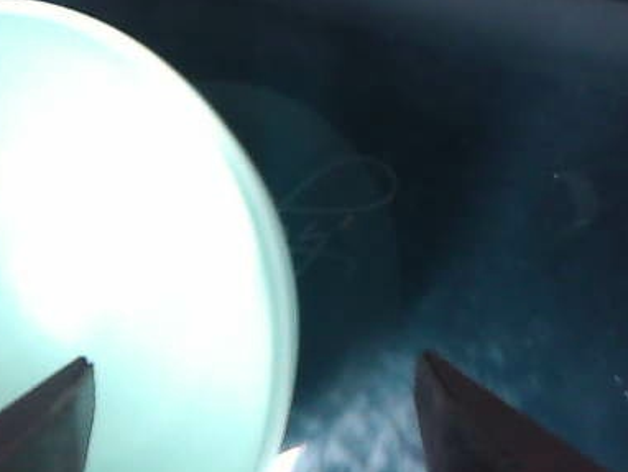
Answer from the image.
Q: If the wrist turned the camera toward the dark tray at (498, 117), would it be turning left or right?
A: Right
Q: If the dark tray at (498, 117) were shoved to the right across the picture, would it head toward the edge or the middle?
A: The edge
